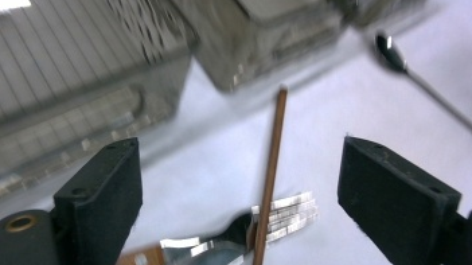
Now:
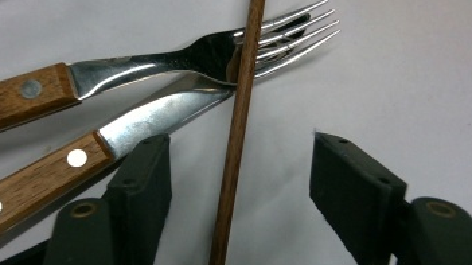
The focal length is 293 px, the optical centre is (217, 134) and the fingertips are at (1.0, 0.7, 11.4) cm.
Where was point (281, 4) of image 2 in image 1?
[283, 190]
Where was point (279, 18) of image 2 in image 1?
[281, 199]
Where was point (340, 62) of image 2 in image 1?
[321, 230]
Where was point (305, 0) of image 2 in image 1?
[298, 186]
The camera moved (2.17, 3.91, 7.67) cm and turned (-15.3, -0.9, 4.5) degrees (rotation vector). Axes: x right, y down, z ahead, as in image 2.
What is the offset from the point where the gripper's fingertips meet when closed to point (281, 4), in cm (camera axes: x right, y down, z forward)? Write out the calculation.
Same point in image 1: (283, 190)
Lens distortion: small
Without the rotation = (283, 190) rotated by (15.3, 0.9, -4.5) degrees = (288, 106)
Disparity in y = 106 - 4 = 102 px
Pixels from centre = 106 - 134 = -28 px
Depth = (focal length * move down - pixels from centre * move ahead) / disparity = (293 * 3.91 - (-28) * 7.67) / 102 = (1145.63 - (-214.76)) / 102 = 1360.39 / 102 = 13.3 cm
Right of the camera = (x - centre x) * depth / focal length = (281 - 217) * 13.3 / 293 = 2.9 cm
Down from the camera = (y - centre y) * depth / focal length = (4 - 134) * 13.3 / 293 = -5.9 cm
Offset = (right, down, depth) - fingertips = (2.9, -5.9, 13.3) - (1.0, 0.7, 11.4) = (1.9, -6.6, 1.9) cm
Between the fingers? no
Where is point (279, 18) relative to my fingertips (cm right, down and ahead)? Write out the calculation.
Same point in image 1: (281, 199)
Lens distortion: small
Without the rotation = (281, 199) rotated by (15.3, 0.9, -4.5) degrees = (286, 115)
Disparity in y = 115 - 18 = 97 px
Pixels from centre = 115 - 134 = -19 px
Depth = (focal length * move down - pixels from centre * move ahead) / disparity = (293 * 3.91 - (-19) * 7.67) / 97 = (1145.63 - (-145.73)) / 97 = 1291.36 / 97 = 13.3 cm
Right of the camera = (x - centre x) * depth / focal length = (279 - 217) * 13.3 / 293 = 2.8 cm
Down from the camera = (y - centre y) * depth / focal length = (18 - 134) * 13.3 / 293 = -5.3 cm
Offset = (right, down, depth) - fingertips = (2.8, -5.3, 13.3) - (1.0, 0.7, 11.4) = (1.8, -6.0, 1.9) cm
Between the fingers? no
